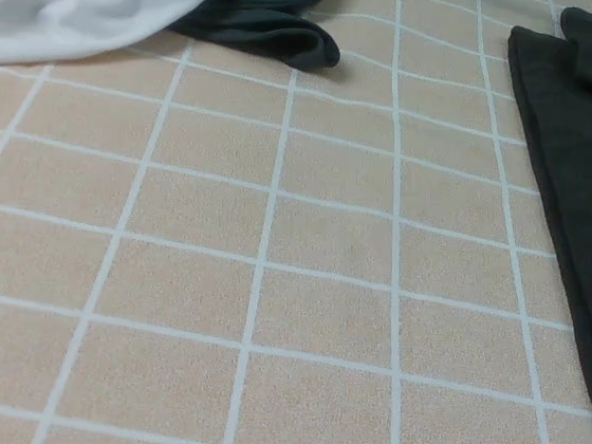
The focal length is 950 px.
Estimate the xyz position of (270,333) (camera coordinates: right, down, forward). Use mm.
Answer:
(-8, 35, 302)

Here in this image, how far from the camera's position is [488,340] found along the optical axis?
32.0 centimetres

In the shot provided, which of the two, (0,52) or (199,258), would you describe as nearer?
(199,258)

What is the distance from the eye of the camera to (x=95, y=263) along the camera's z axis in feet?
1.02

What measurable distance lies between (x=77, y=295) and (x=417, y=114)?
0.611ft

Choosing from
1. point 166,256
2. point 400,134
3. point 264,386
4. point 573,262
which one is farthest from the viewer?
point 400,134

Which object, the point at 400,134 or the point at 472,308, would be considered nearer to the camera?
the point at 472,308

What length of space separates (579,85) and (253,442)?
0.29 metres

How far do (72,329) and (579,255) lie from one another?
0.19 m

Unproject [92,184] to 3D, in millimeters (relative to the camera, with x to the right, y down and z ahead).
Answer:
(-69, -13, 339)

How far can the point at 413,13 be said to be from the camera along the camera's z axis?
0.50 metres

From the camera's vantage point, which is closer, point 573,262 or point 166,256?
point 166,256

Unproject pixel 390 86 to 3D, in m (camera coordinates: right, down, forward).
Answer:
(0.044, -0.063, 0.438)

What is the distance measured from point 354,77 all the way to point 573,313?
0.514 feet

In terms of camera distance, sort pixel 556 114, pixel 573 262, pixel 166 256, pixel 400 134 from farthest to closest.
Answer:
pixel 556 114 > pixel 400 134 > pixel 573 262 > pixel 166 256

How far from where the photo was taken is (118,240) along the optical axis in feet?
1.05

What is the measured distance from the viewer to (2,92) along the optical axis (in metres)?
0.37

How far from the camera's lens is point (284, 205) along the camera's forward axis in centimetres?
35.2

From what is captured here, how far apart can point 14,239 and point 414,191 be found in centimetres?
15.0

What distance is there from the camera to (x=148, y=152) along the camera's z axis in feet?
1.18

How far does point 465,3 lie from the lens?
0.53m

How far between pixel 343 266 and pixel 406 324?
0.103 feet

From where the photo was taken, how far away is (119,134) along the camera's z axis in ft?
1.20
